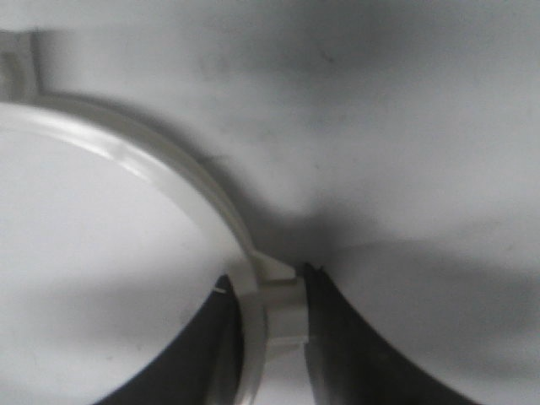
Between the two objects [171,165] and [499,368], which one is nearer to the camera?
[171,165]

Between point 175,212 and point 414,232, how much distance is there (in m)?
0.07

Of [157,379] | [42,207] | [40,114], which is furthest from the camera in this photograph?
[42,207]

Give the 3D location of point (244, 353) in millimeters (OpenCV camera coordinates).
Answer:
(-6, 41, 107)

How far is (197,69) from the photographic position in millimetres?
108

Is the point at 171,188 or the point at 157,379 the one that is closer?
the point at 157,379

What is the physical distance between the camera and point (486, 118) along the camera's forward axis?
114 millimetres

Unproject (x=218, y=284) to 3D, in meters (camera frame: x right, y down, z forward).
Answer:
(-0.013, 0.024, 0.106)

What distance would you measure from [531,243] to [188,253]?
0.10m

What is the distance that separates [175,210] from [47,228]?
3.7 centimetres

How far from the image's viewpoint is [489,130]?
0.376 ft

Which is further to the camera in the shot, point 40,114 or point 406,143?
point 406,143

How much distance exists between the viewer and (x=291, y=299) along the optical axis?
0.10 metres

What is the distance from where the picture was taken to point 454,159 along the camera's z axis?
4.58 inches

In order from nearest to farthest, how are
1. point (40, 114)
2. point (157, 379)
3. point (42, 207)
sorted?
1. point (157, 379)
2. point (40, 114)
3. point (42, 207)

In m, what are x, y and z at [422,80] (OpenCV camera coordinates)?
(0.041, -0.030, 0.111)

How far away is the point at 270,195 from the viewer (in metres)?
0.12

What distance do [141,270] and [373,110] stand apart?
8.0 cm

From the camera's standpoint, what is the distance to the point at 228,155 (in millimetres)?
114

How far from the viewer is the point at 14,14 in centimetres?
10.3

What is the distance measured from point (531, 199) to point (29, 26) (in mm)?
142

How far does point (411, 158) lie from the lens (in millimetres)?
116

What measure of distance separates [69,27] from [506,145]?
0.12 metres
